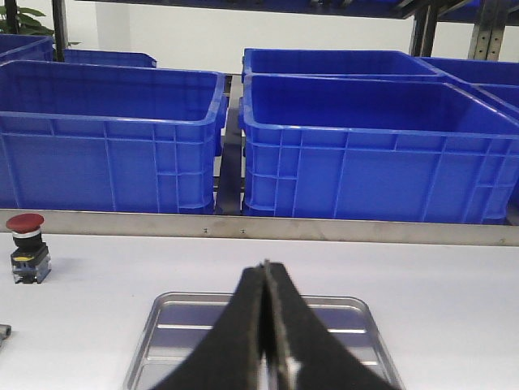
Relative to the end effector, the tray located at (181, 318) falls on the left.
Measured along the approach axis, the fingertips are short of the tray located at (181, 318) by 0.251 metres.
